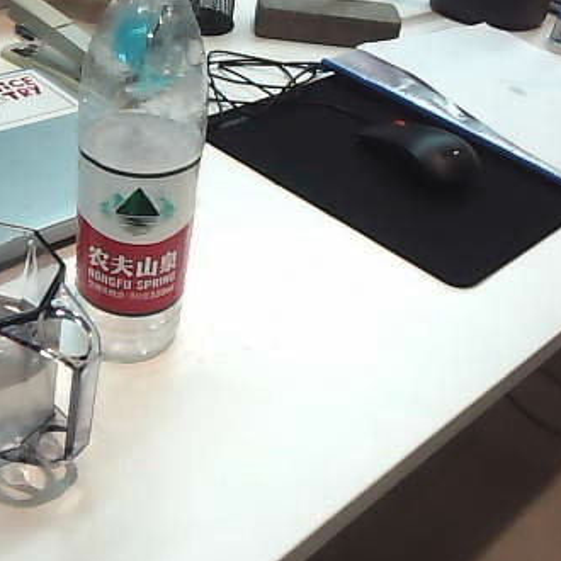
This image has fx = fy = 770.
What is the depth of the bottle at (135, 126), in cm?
36.7
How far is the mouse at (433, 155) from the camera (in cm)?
64.8
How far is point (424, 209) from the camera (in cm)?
60.4
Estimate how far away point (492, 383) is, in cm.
46.1
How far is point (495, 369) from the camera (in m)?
0.469
